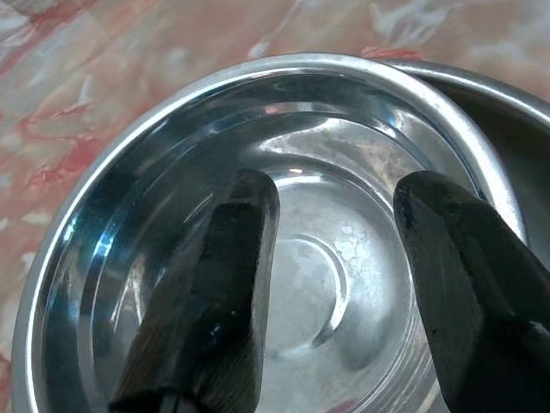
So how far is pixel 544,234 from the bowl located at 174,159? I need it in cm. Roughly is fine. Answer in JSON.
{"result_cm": 14}
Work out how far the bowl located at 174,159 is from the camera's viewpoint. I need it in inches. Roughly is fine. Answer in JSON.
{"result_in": 7}
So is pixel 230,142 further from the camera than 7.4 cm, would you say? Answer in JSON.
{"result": true}
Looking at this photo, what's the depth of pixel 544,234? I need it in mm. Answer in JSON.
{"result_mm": 118}
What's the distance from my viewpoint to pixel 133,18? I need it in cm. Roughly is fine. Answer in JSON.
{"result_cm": 30}
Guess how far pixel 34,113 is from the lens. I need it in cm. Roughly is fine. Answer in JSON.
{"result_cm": 28}
